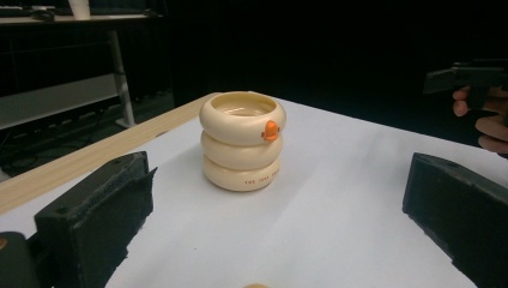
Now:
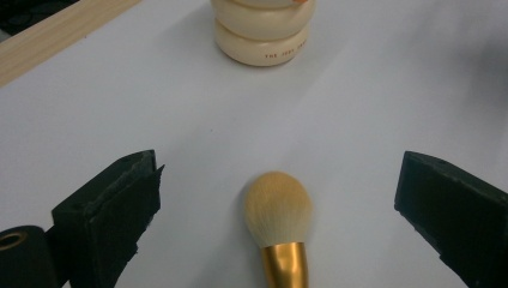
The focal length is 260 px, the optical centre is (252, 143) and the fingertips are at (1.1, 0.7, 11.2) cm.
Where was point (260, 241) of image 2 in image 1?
out of view
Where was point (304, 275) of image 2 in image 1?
out of view
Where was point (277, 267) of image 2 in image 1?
out of view
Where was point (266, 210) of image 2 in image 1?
out of view
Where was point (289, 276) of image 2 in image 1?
out of view
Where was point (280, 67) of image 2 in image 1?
[260, 192]
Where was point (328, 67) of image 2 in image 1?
[300, 190]
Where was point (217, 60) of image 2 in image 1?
[204, 188]
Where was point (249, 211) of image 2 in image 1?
out of view
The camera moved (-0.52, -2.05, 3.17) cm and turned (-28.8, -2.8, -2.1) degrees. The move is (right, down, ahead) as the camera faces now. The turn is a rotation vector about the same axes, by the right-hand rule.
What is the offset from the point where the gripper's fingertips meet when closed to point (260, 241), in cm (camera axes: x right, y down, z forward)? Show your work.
Same point in image 1: out of view, so can't triangulate
Depth ≈ 16.9 cm
Right of the camera = (x − centre x) × depth ÷ focal length = (260 − 252) × 16.9 ÷ 260 = 0.5 cm
Down from the camera = (y − centre y) × depth ÷ focal length = (241 − 143) × 16.9 ÷ 260 = 6.4 cm
Offset = (right, down, depth) − fingertips = (0.5, 6.4, 16.9) − (1.1, 0.7, 11.2) = (-0.6, 5.7, 5.7) cm
Is that point where the fingertips would close? no
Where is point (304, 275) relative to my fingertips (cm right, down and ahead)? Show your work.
Same point in image 1: out of view, so can't triangulate
Depth ≈ 16.1 cm
Right of the camera = (x − centre x) × depth ÷ focal length = (304 − 252) × 16.1 ÷ 260 = 3.2 cm
Down from the camera = (y − centre y) × depth ÷ focal length = (275 − 143) × 16.1 ÷ 260 = 8.2 cm
Offset = (right, down, depth) − fingertips = (3.2, 8.2, 16.1) − (1.1, 0.7, 11.2) = (2.1, 7.5, 4.9) cm
Is that point where the fingertips would close? no
